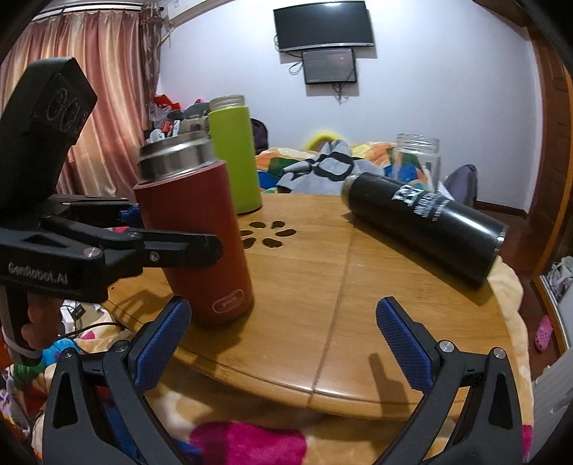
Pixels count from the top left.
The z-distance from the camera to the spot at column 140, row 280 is 8 in.
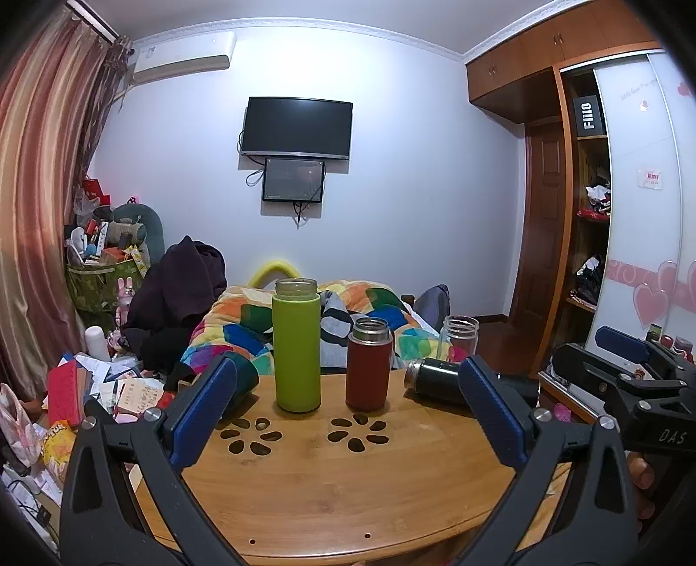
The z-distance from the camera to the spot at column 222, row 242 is 68 in.
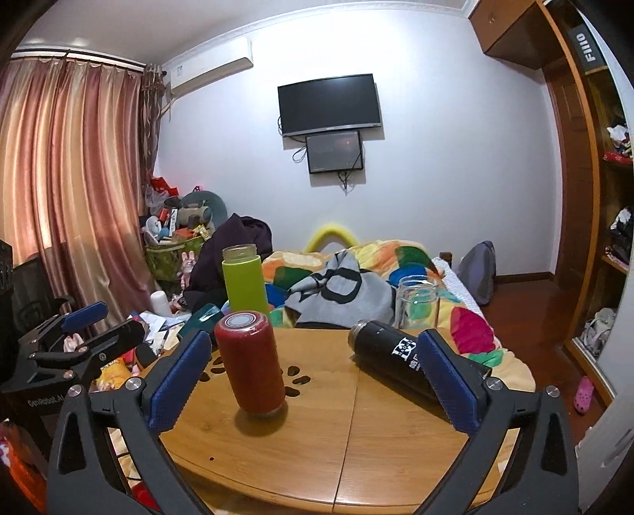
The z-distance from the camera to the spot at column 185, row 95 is 69 in.
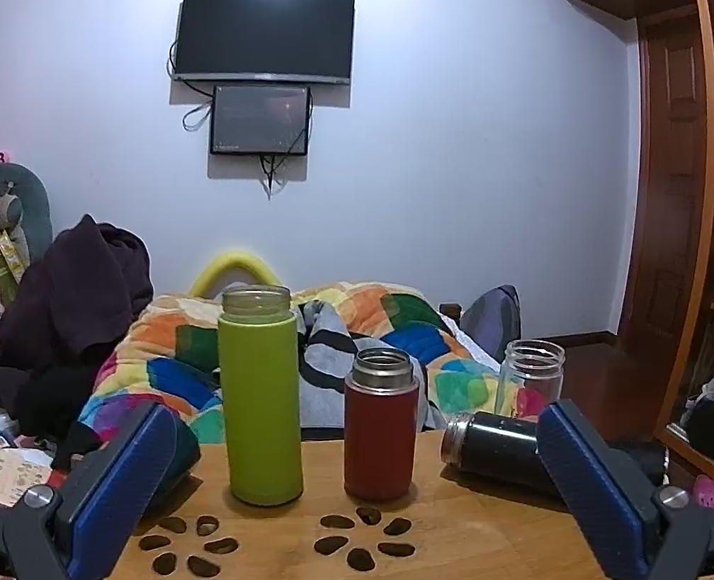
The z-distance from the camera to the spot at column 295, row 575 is 10 in.
